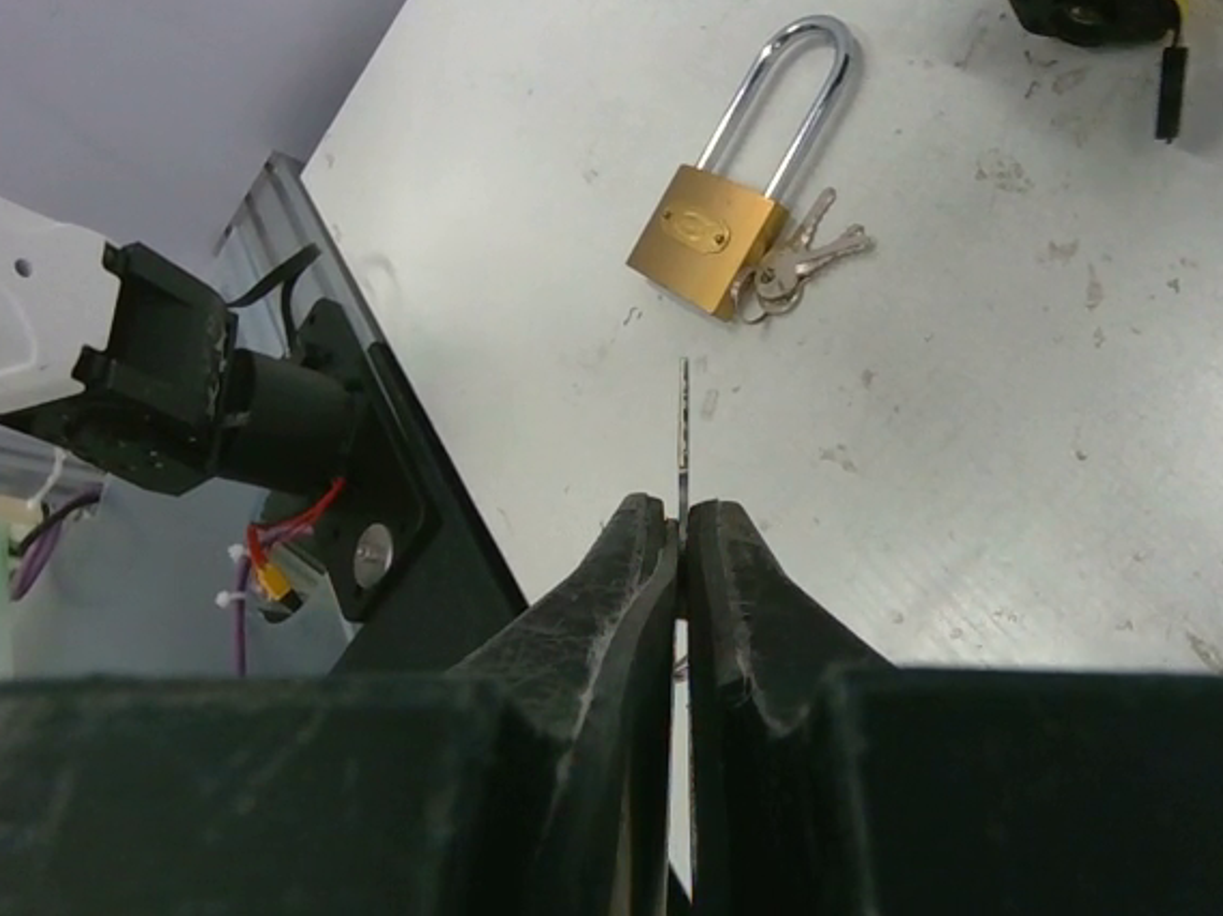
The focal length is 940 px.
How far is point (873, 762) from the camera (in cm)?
3.5
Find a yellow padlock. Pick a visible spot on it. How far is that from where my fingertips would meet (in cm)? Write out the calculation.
Where the fingertips would meet: at (681, 517), depth ≈ 14.9 cm
Yellow padlock: at (716, 220), depth ≈ 33.6 cm
Forward = object depth - fingertip depth = 33.6 - 14.9 = 18.7 cm
Right of the fingertips ≈ 0.9 cm
Down from the fingertips ≈ -8.4 cm
Straight-line distance = √(forward² + right² + down²) = √(18.7² + 0.9² + (-8.4)²) = 20.5 cm
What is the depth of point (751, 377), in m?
0.32
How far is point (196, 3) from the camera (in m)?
0.59
